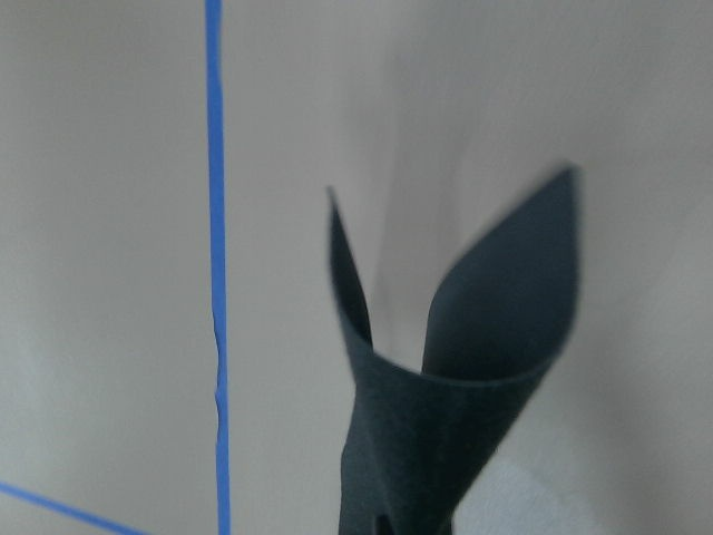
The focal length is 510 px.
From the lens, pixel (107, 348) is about 35.2 cm away.
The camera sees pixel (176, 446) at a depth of 35.5 cm.
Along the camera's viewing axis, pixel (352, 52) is 24.6 cm out.
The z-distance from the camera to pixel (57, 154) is 32.0 cm.
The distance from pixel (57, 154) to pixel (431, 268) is 24.3 cm.
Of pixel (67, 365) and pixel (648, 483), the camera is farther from pixel (67, 365).
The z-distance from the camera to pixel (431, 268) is 26.2 cm.
